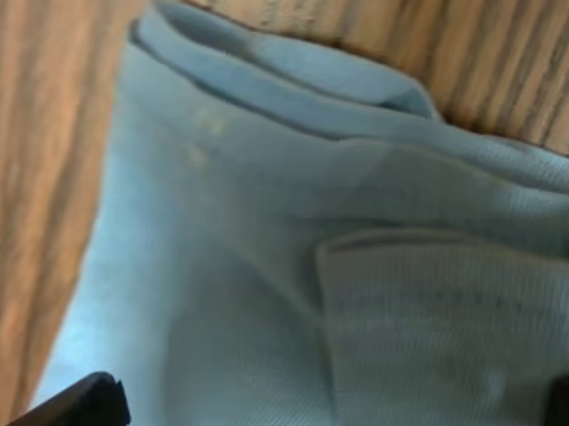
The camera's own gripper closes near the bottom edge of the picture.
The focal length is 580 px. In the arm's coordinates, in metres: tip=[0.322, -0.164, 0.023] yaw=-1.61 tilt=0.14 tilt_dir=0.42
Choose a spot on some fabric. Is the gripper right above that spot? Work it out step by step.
Fabric: at (365, 267)
Going straight down, the gripper lands at: (338, 365)
Gap right in the image ≈ 0.005 m
Gap up in the image ≈ 0.019 m
Image right, in the arm's axes = (cos(yaw), sin(yaw)) = (cos(-1.61), sin(-1.61)) = (-0.039, -0.999)
Image up, in the arm's axes = (-sin(yaw), cos(yaw)) = (0.999, -0.039)
Move = gap right · image right + gap up · image up = 0.005 · (-0.039, -0.999) + 0.019 · (0.999, -0.039) = (0.019, -0.006) m
Goal = tip + move = (0.322, -0.164) + (0.019, -0.006) = (0.341, -0.170) m
Length of the move = √(0.019² + (-0.006)²) = 0.01992 m
Lined up (within 0.02 m)? 0.01992 < 0.02, so yes
